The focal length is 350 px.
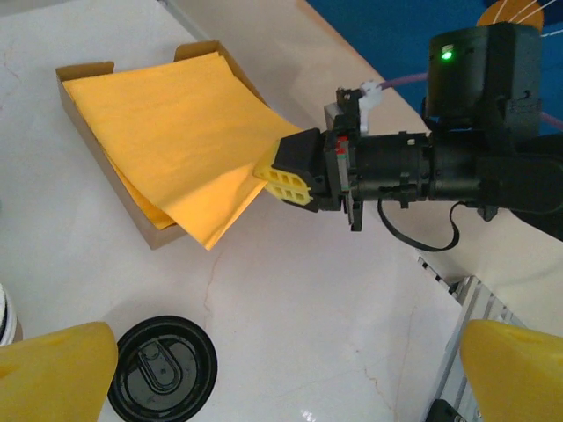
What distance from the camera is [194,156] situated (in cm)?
39.8

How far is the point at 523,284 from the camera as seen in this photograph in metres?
0.523

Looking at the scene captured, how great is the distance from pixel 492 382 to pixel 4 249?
0.389m

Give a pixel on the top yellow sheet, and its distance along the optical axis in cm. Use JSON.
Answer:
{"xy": [176, 132], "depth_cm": 40.1}

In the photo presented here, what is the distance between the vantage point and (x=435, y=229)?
1.838ft

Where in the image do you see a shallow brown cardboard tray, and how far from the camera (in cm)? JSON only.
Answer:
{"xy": [85, 69], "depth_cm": 36.8}

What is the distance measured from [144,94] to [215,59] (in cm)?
11.7

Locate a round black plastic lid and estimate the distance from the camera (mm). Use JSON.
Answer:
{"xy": [164, 367], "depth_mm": 304}

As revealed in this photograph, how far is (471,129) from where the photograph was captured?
249 mm

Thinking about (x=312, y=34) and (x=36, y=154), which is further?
(x=312, y=34)

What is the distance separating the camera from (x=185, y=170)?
0.384 metres

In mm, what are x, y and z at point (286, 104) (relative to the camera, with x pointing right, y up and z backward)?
(7, 177, -577)

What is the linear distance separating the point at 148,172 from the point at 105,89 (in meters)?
0.106

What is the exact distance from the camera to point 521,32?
8.54 inches

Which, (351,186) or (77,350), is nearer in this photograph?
(77,350)

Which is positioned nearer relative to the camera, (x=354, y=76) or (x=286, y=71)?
(x=354, y=76)

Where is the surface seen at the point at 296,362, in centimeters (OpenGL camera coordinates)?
(1.7, -17.0, -38.6)

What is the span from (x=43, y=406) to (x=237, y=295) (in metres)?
0.326

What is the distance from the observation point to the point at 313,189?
0.954 ft

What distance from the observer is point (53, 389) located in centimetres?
7.1
